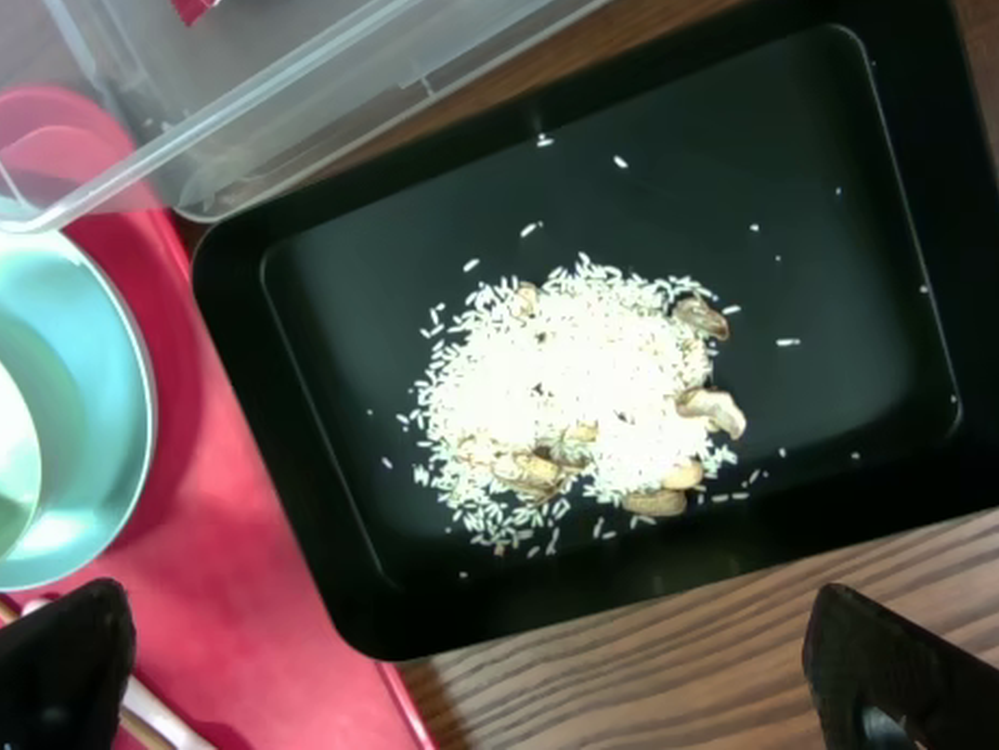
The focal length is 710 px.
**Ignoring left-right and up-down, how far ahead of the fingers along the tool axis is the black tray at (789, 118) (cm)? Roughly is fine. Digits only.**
20

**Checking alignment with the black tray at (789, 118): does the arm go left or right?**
right

